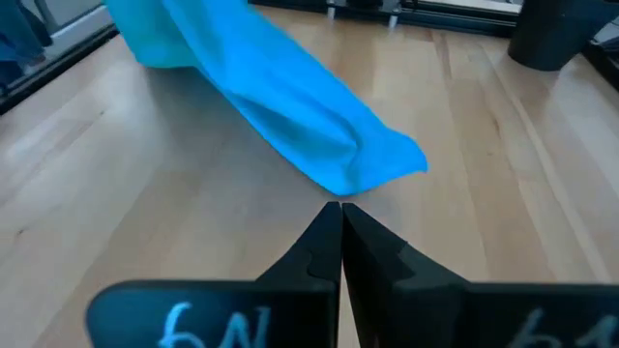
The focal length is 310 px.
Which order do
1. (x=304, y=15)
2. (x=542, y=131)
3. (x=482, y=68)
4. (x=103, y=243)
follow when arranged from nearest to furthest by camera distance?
1. (x=103, y=243)
2. (x=542, y=131)
3. (x=482, y=68)
4. (x=304, y=15)

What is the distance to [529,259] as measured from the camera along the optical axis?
0.798ft

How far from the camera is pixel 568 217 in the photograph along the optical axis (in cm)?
27.7

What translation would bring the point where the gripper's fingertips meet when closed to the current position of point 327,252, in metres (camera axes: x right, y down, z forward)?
(-0.007, -0.001, -0.037)

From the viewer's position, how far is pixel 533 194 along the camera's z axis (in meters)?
0.294

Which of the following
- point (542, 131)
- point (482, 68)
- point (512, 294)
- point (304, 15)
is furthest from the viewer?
point (304, 15)

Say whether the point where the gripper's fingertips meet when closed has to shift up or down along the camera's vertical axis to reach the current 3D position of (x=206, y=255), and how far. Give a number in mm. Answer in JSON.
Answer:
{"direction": "down", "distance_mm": 40}

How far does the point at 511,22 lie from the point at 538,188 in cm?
40.0

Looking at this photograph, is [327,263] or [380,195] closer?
[327,263]

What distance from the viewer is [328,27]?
1.789 feet

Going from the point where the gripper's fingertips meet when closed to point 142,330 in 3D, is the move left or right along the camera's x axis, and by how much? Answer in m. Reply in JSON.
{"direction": "left", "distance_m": 0.030}

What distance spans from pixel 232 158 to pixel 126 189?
9.4cm

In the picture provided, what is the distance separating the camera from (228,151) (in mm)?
307

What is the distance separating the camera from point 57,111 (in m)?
0.330

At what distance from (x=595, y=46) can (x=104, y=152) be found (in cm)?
71.9

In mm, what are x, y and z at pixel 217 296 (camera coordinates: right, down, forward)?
(-10, 14, 35)

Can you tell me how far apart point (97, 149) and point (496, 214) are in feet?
1.212

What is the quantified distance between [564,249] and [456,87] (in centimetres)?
25.1

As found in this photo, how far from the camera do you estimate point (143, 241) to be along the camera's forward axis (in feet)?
0.760

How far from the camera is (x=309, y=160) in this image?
0.248m

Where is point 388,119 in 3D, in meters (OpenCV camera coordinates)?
(0.090, -0.064, 0.363)

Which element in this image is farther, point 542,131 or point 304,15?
point 304,15

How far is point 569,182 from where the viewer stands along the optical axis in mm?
310

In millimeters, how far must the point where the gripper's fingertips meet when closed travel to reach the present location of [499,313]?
74

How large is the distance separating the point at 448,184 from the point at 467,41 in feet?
1.235

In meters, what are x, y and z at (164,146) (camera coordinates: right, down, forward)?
(-0.141, -0.028, 0.304)

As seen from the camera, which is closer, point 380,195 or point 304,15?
point 380,195
